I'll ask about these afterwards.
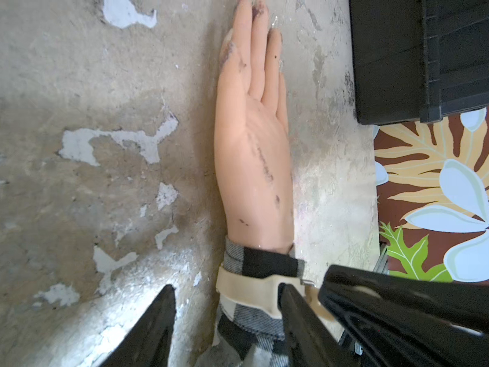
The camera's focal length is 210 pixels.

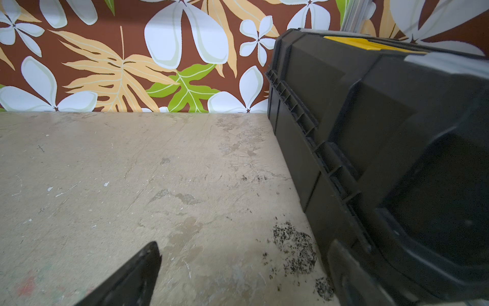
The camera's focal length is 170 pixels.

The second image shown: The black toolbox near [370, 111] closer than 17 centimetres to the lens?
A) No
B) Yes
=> B
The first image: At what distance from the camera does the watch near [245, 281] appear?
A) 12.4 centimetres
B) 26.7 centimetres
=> A
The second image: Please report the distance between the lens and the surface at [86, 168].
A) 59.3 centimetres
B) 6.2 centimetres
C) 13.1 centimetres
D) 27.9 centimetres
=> D
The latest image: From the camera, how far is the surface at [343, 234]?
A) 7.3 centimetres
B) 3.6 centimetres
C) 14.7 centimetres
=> C
